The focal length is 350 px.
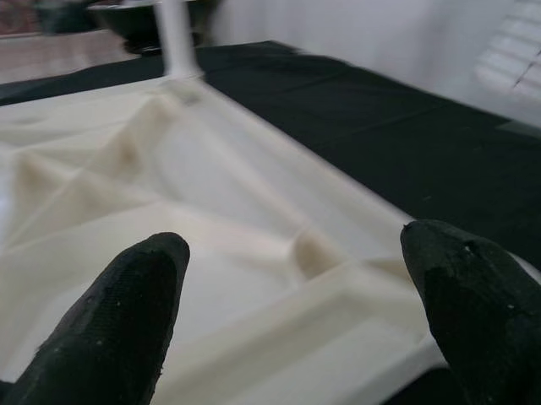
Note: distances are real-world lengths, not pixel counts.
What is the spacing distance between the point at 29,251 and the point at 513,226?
1.155ft

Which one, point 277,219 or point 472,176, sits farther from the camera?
point 472,176

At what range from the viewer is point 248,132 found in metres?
0.36

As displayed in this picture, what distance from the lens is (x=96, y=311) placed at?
0.06 meters

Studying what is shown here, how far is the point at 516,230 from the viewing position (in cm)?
27.1

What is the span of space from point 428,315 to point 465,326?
1.5cm

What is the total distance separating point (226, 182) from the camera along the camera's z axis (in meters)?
0.29

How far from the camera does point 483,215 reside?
0.29 meters

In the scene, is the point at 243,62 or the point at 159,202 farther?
the point at 243,62

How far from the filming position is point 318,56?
2.528ft

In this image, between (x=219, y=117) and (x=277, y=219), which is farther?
(x=219, y=117)

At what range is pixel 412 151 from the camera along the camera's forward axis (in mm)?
384

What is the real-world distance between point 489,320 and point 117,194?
26.7cm

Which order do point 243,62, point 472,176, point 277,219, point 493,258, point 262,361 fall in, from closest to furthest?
point 493,258 < point 262,361 < point 277,219 < point 472,176 < point 243,62

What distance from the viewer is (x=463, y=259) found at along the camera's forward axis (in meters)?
0.07

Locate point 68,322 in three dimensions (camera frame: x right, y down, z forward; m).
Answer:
(-0.037, 0.022, 0.063)

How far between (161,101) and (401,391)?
420 mm

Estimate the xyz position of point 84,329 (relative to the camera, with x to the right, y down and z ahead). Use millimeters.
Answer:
(-33, 22, 61)

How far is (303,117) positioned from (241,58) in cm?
39.2

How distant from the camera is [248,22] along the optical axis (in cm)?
95.0

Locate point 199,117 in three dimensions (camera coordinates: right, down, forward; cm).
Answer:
(-8.9, -10.2, 41.5)

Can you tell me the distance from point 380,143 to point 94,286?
0.38 metres

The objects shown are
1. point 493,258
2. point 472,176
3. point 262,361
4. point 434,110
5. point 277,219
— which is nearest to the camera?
point 493,258
